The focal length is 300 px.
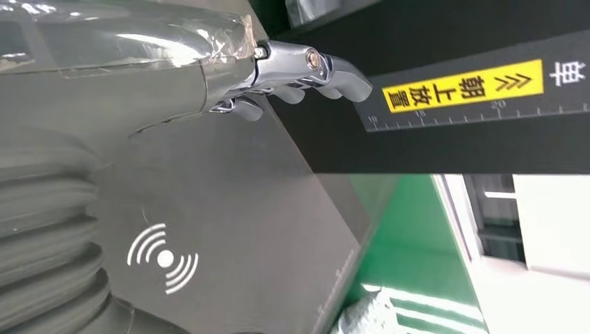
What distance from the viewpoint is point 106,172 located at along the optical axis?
19.8cm

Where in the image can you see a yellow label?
[463, 86]
